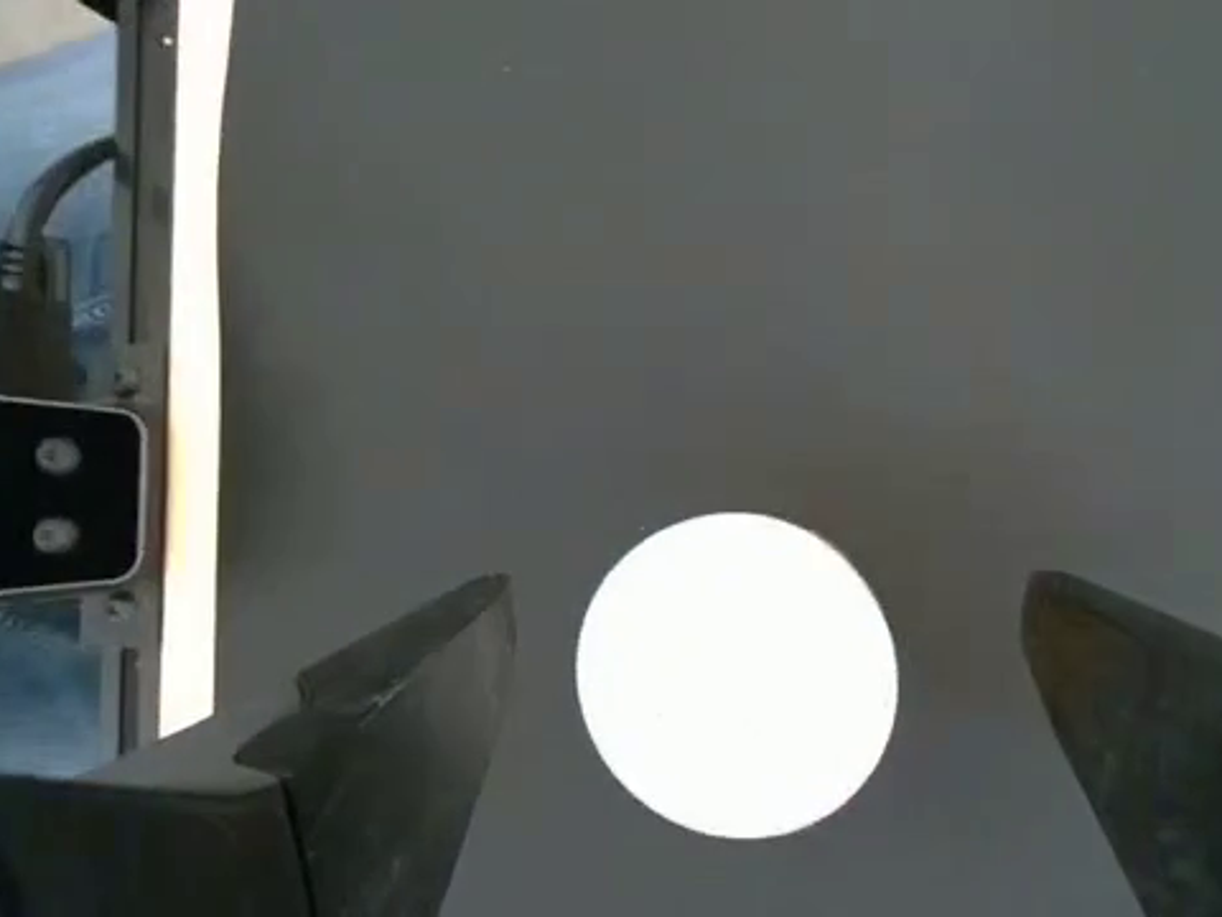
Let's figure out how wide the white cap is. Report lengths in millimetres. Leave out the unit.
46

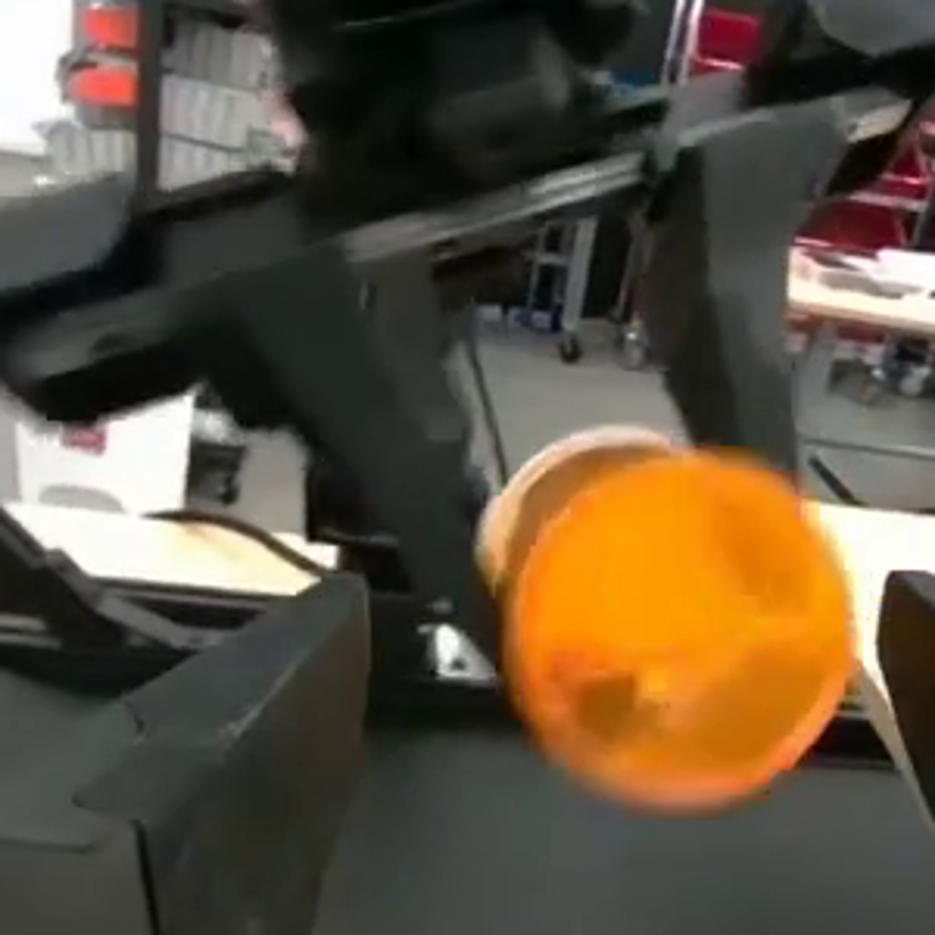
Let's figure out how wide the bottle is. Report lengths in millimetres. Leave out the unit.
40

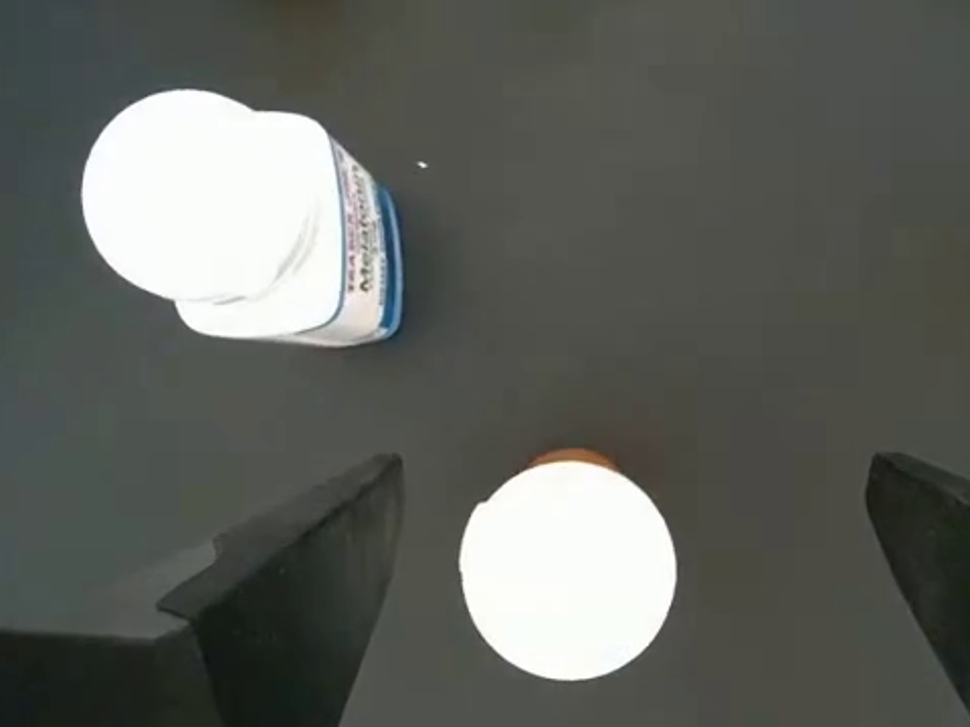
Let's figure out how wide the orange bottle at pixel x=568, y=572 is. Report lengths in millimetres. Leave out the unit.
44

